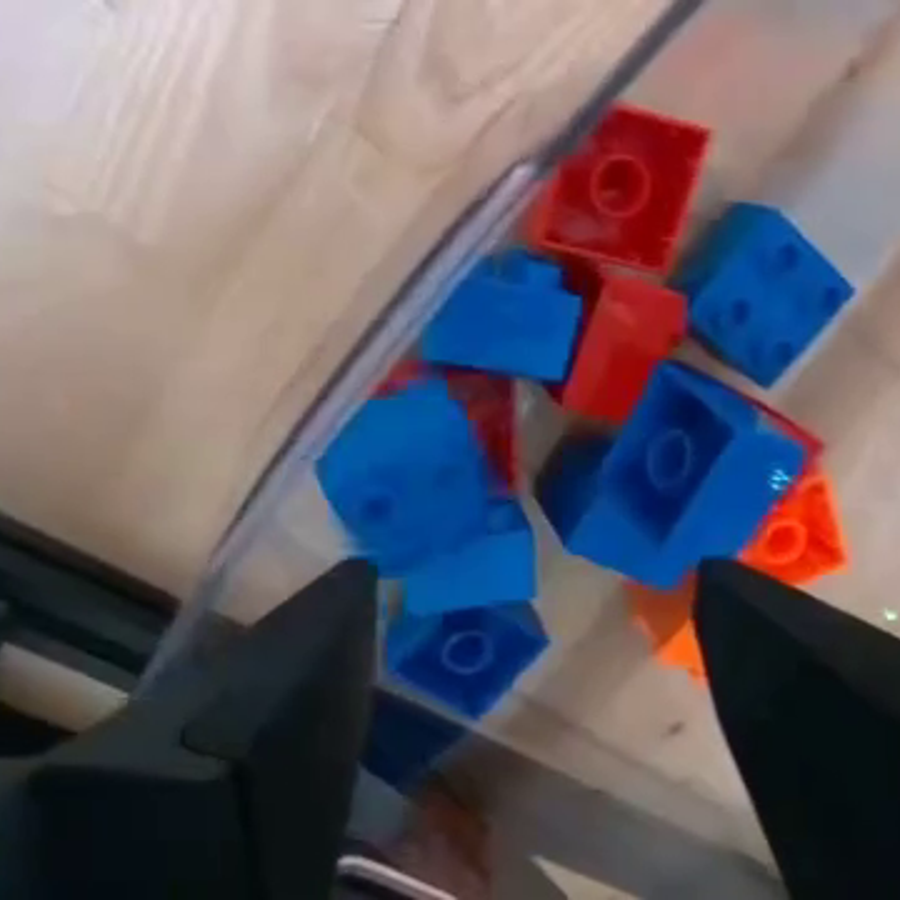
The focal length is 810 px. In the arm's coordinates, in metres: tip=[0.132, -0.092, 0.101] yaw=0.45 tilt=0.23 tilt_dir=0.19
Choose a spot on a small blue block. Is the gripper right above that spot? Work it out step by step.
Small blue block: pixel (506, 326)
Spot straight below the gripper: (432, 424)
Gap right in the image ≈ 0.017 m
Gap up in the image ≈ 0.019 m
Image right, in the arm's axes = (cos(yaw), sin(yaw)) = (cos(0.45), sin(0.45)) = (0.900, 0.435)
Image up, in the arm's axes = (-sin(yaw), cos(yaw)) = (-0.435, 0.900)
Move = gap right × image right + gap up × image up = 0.017 × (0.900, 0.435) + 0.019 × (-0.435, 0.900) = (0.007, 0.024) m
New position = tip + move = (0.132, -0.092) + (0.007, 0.024) = (0.139, -0.068) m
Distance to move = √(0.007² + 0.024²) = 0.025 m
Lined up (within 0.02 m)? 0.025 ≥ 0.02, so no
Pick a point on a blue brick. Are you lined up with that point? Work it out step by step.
Blue brick: pixel (656, 498)
Spot straight below the gripper: (432, 424)
Gap right in the image ≈ 0.046 m
Gap up in the image ≈ -0.017 m
Image right, in the arm's axes = (cos(yaw), sin(yaw)) = (cos(0.45), sin(0.45)) = (0.900, 0.435)
Image up, in the arm's axes = (-sin(yaw), cos(yaw)) = (-0.435, 0.900)
Move = gap right × image right + gap up × image up = 0.046 × (0.900, 0.435) + (-0.017) × (-0.435, 0.900) = (0.049, 0.005) m
New position = tip + move = (0.132, -0.092) + (0.049, 0.005) = (0.181, -0.087) m
Distance to move = √(0.049² + 0.005²) = 0.049 m
Lined up (within 0.02 m)? 0.049 ≥ 0.02, so no
